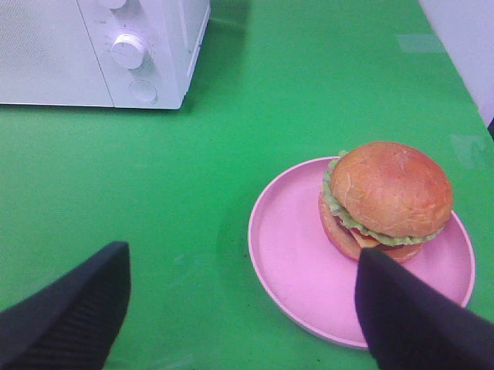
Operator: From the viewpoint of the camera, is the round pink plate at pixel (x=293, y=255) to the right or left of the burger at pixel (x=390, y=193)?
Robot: left
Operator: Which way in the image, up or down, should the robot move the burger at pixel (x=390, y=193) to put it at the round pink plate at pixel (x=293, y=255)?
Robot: down
